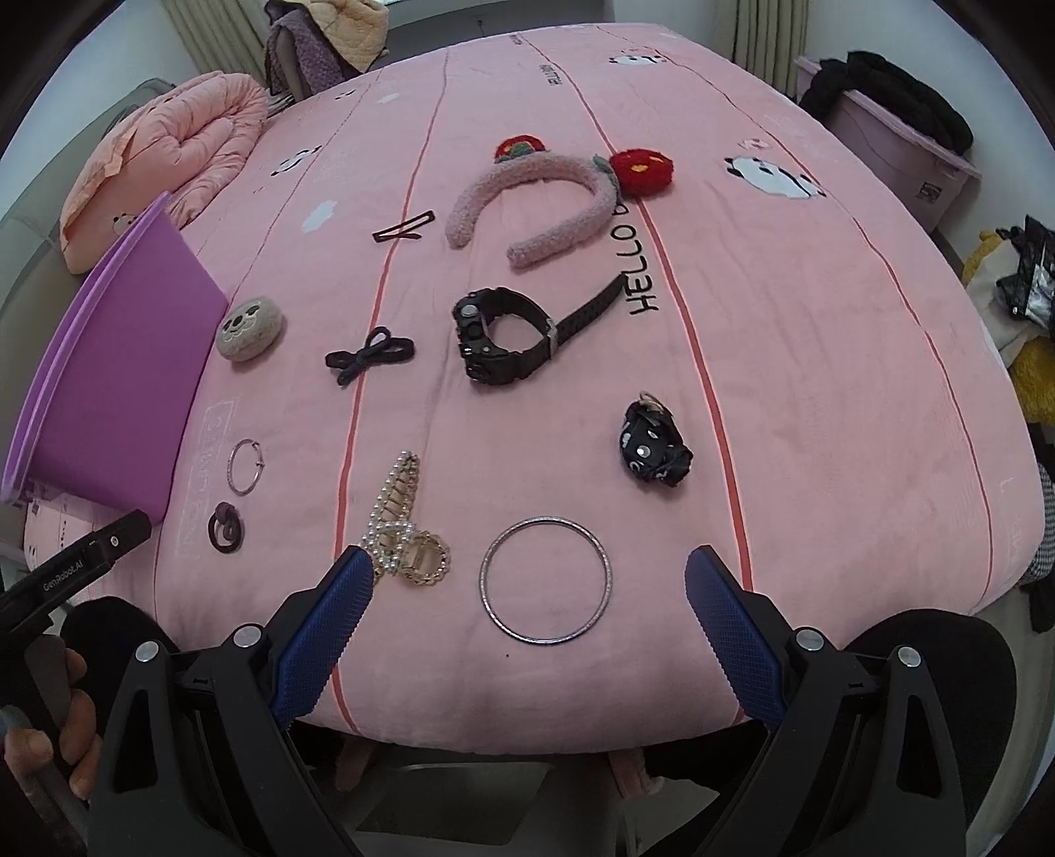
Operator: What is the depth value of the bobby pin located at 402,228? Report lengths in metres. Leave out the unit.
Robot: 0.366
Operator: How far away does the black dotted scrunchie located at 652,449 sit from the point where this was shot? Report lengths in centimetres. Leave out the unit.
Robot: 21.3
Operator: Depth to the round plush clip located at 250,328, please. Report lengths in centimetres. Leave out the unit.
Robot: 30.0
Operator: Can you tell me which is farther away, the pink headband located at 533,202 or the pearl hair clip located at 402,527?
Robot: pink headband
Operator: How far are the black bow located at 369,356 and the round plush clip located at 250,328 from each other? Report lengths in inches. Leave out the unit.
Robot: 5.7
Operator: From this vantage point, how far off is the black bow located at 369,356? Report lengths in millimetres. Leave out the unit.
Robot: 287
